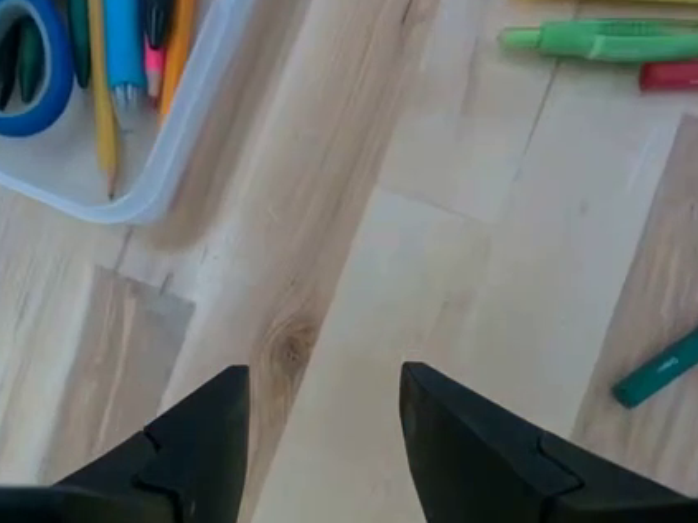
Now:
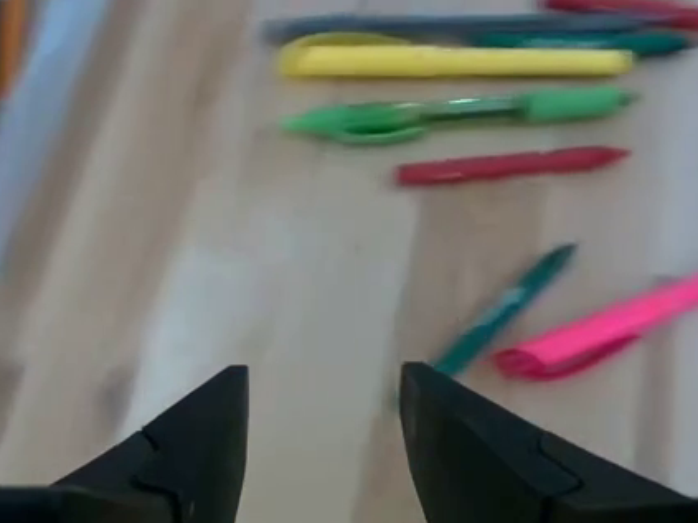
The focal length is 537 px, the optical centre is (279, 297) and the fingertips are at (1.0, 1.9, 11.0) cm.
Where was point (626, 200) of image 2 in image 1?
out of view
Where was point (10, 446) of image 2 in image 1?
[174, 393]
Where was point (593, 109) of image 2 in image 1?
out of view
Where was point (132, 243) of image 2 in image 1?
[323, 179]
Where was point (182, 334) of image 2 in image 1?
[372, 288]
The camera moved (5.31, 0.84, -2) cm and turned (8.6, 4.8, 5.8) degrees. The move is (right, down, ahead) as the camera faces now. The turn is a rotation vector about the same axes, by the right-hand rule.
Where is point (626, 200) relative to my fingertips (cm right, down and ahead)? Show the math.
Match in image 1: out of view, so can't triangulate
Depth ~ 20.4 cm
Right of the camera ~ 13.4 cm
Down from the camera ~ -3.7 cm
From the fingertips = (right, down, depth) - fingertips = (13.4, -3.7, 20.4) - (1.0, 1.9, 11.0) = (12.4, -5.6, 9.4) cm
Would the fingertips close on that exact spot? no
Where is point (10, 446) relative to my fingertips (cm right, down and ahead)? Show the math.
Match in image 1: (174, 393)
Lens distortion: small
Without the rotation = (174, 393) rotated by (-8.6, -4.8, -5.8) degrees = (136, 495)
Parallax in x = 136 - 10 = 126 px
Pixels from centre = 136 - 279 = -143 px
Depth = (focal length * move right - pixels from centre * move ahead) / parallax = (537 * 5.31 - (-143) * (-2)) / 126 = (2851.47 - 286) / 126 = 2565.47 / 126 = 20.4 cm
Right of the camera = (x - centre x) * depth / focal length = (10 - 279) * 20.4 / 537 = -10.2 cm
Down from the camera = (y - centre y) * depth / focal length = (446 - 297) * 20.4 / 537 = 5.7 cm
From the fingertips = (right, down, depth) - fingertips = (-10.2, 5.7, 20.4) - (1.0, 1.9, 11.0) = (-11.2, 3.8, 9.4) cm
Would the fingertips close on that exact spot? no
